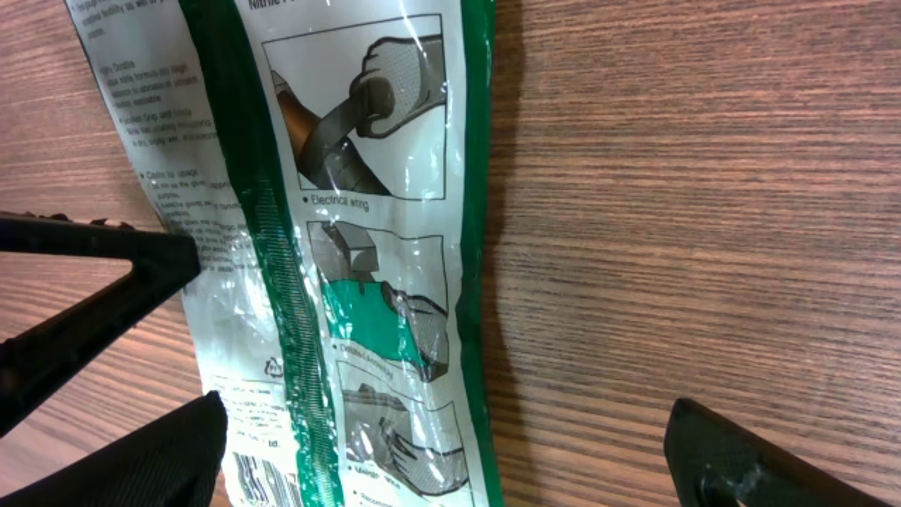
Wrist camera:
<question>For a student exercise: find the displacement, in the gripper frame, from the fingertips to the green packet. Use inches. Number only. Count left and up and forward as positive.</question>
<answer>[1.4, 2.3, 1.8]</answer>
